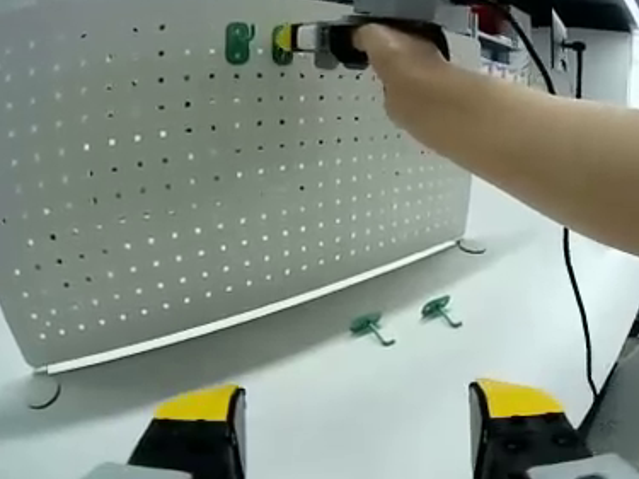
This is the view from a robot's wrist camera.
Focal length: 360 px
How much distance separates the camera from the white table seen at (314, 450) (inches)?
10.2 in
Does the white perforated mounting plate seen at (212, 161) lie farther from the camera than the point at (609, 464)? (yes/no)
yes
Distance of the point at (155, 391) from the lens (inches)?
12.3 in
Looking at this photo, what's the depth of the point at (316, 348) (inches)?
15.1 in
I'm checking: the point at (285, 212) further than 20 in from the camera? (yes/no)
no
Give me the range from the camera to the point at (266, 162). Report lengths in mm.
379 mm
